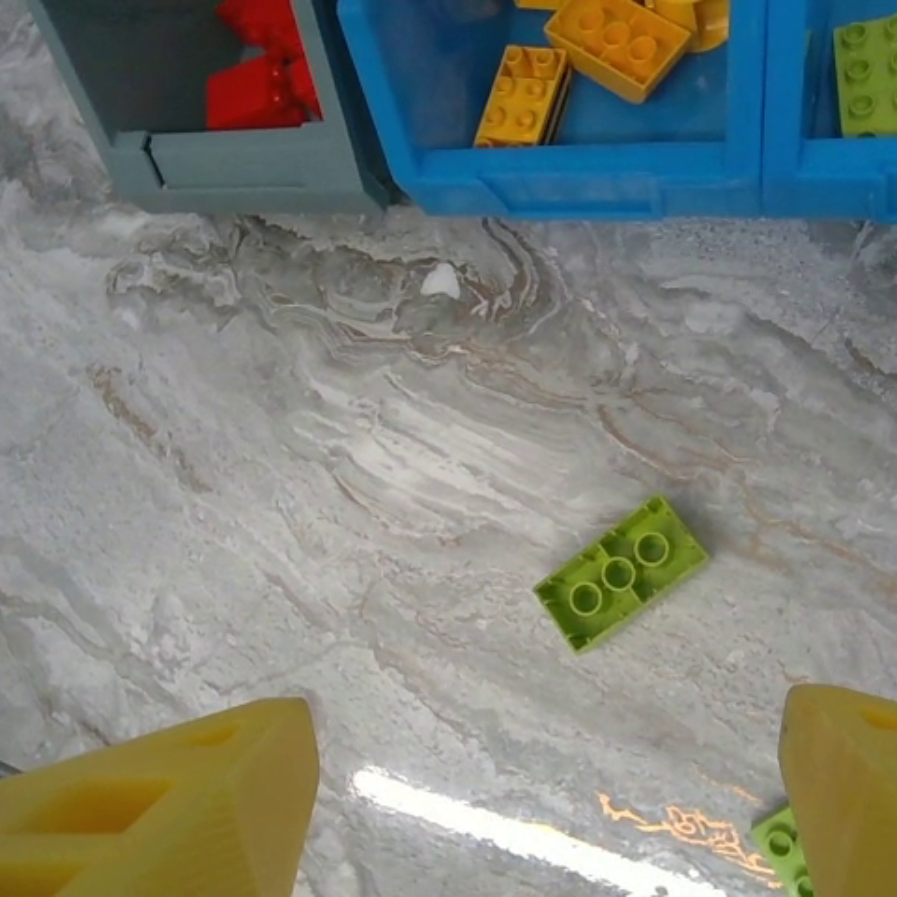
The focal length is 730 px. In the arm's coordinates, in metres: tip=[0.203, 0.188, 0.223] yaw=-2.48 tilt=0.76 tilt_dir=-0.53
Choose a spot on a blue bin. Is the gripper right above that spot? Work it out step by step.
Blue bin: pixel (679, 154)
Where the gripper would land: (725, 665)
Offset right in the picture ~ 0.006 m, after correcting for the viewing angle (in raw pixels, the point is left of the landing spot)
Offset up in the picture ~ 0.185 m
Picture right, in the arm's axes = (cos(yaw), sin(yaw)) = (cos(-2.48), sin(-2.48)) = (-0.789, -0.614)
Picture up, in the arm's axes = (-sin(yaw), cos(yaw)) = (0.614, -0.789)
Move = offset right * picture right + offset up * picture up = 0.006 * (-0.789, -0.614) + 0.185 * (0.614, -0.789) = (0.109, -0.150) m
New position = tip + move = (0.203, 0.188) + (0.109, -0.150) = (0.312, 0.038) m
Length of the move = sqrt(0.109**2 + (-0.150)**2) = 0.185 m
Lined up (within 0.02 m)? 0.185 >= 0.02, so no
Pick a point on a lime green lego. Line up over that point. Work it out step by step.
Lime green lego: pixel (651, 552)
Where the gripper would land: (725, 665)
Offset right in the picture ~ -0.022 m
Offset up in the picture ~ 0.043 m
Picture right, in the arm's axes = (cos(yaw), sin(yaw)) = (cos(-2.48), sin(-2.48)) = (-0.789, -0.614)
Picture up, in the arm's axes = (-sin(yaw), cos(yaw)) = (0.614, -0.789)
Move = offset right * picture right + offset up * picture up = -0.022 * (-0.789, -0.614) + 0.043 * (0.614, -0.789) = (0.044, -0.020) m
New position = tip + move = (0.203, 0.188) + (0.044, -0.020) = (0.247, 0.168) m
Length of the move = sqrt(0.044**2 + (-0.020)**2) = 0.048 m
Lined up to begin with (within 0.02 m)? 0.048 >= 0.02, so no
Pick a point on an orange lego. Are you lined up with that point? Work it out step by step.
Orange lego: pixel (526, 103)
Where the gripper would land: (725, 665)
Offset right in the picture ~ -0.066 m
Offset up in the picture ~ 0.252 m
Picture right, in the arm's axes = (cos(yaw), sin(yaw)) = (cos(-2.48), sin(-2.48)) = (-0.789, -0.614)
Picture up, in the arm's axes = (-sin(yaw), cos(yaw)) = (0.614, -0.789)
Move = offset right * picture right + offset up * picture up = -0.066 * (-0.789, -0.614) + 0.252 * (0.614, -0.789) = (0.207, -0.158) m
New position = tip + move = (0.203, 0.188) + (0.207, -0.158) = (0.410, 0.030) m
Length of the move = sqrt(0.207**2 + (-0.158)**2) = 0.260 m
Lined up (within 0.02 m)? 0.260 >= 0.02, so no
